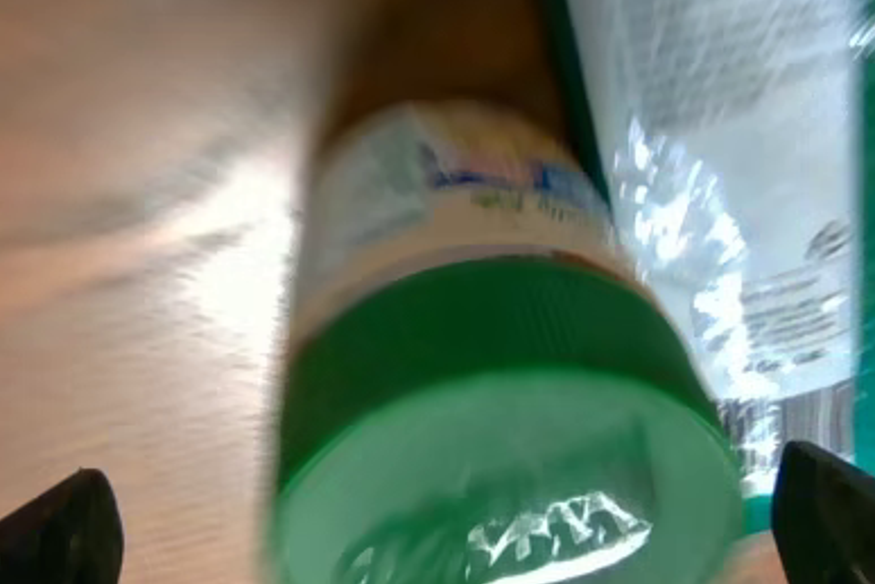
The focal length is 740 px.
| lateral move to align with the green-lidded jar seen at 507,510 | Right 1.1 cm. |
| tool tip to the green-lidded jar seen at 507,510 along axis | 0.5 cm. |
